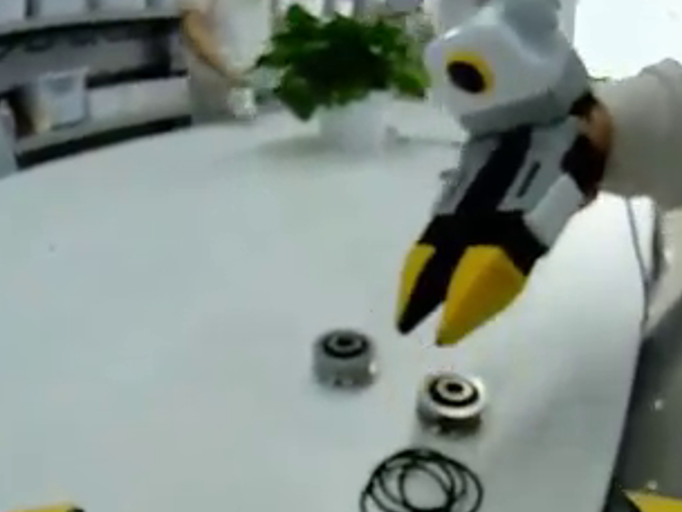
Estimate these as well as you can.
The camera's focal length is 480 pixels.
distance camera the surface at <126, 30>
Give it in centimeters. 248.3 cm
What distance separates the surface at <146, 441> from the camera, in centimeters? 24.0 cm
How far does the camera sit from the surface at <86, 378>, in centimeters? 28.7 cm
What is the distance between the camera and the surface at <153, 140>, in centimeters? 115.3 cm
In terms of distance from the camera, does the surface at <84, 376> exceed the surface at <369, 39>? Write 1 for yes and 0 for no. 0
What is the distance between the camera and the surface at <43, 169>, in centimeters? 91.9 cm
